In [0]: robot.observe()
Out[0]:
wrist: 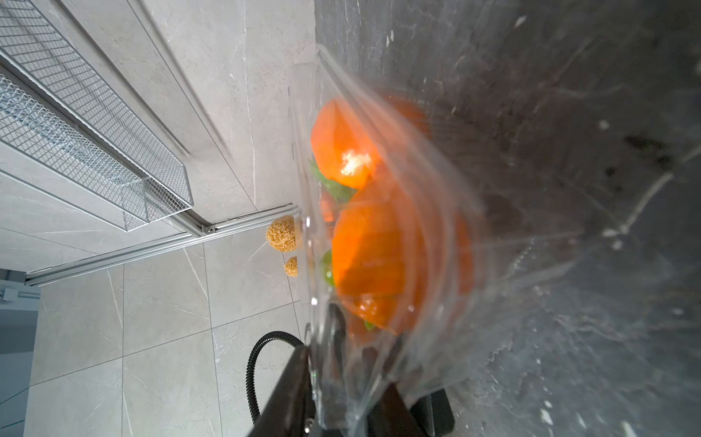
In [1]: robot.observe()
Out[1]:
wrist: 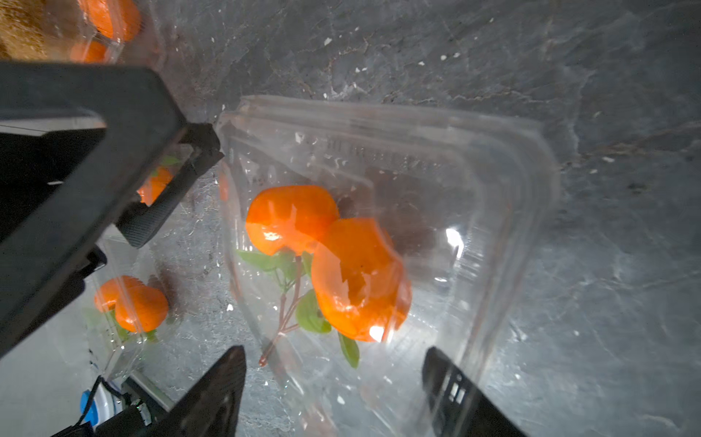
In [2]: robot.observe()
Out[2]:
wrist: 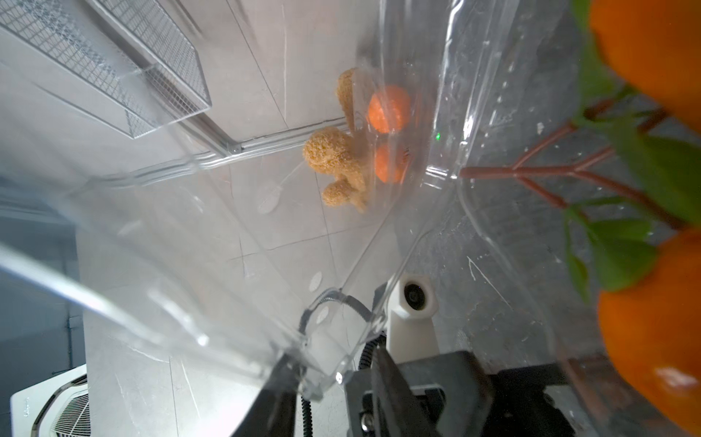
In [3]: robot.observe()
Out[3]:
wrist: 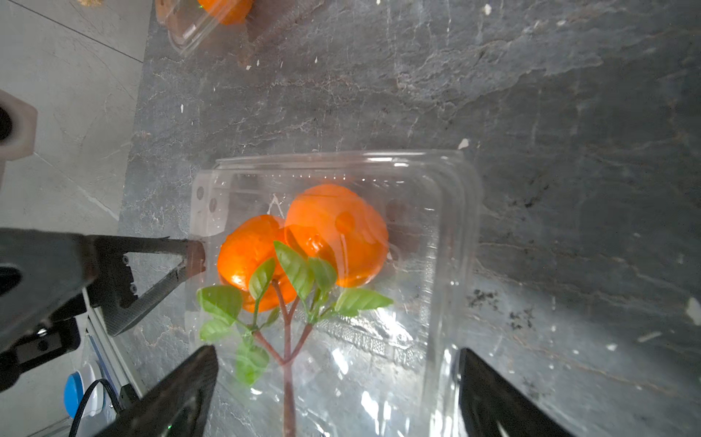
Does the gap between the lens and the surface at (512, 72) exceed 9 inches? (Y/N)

N.

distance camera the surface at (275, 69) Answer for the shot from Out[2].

The range from the camera to the surface at (275, 69) is 19.0 inches.

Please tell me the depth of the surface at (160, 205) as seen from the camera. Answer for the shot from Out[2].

Seen from the camera, the surface at (160, 205) lies at a depth of 26.0 inches.

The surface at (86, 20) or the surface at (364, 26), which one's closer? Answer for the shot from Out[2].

Looking at the surface at (364, 26) and the surface at (86, 20), the camera sits closer to the surface at (86, 20).

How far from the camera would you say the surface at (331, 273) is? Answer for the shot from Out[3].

Judging by eye, the surface at (331, 273) is 5.1 inches from the camera.

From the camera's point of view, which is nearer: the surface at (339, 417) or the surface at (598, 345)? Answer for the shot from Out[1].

The nearer to the camera, of the surface at (339, 417) and the surface at (598, 345), is the surface at (598, 345).

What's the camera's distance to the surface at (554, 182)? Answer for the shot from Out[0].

Judging by eye, the surface at (554, 182) is 3.2 inches from the camera.

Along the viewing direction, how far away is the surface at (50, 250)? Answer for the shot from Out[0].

The distance from the camera to the surface at (50, 250) is 26.5 inches.

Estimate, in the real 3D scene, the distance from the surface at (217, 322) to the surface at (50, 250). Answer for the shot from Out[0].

Measured point to point, the surface at (217, 322) and the surface at (50, 250) are 18.9 inches apart.

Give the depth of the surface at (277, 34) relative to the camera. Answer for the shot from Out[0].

From where the picture was taken, the surface at (277, 34) is about 13.8 inches away.

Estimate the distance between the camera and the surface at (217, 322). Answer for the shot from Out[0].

The distance from the camera to the surface at (217, 322) comes out to 29.4 inches.

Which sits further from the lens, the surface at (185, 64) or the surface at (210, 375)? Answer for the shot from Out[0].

Of the surface at (210, 375) and the surface at (185, 64), the one farther from the camera is the surface at (210, 375).

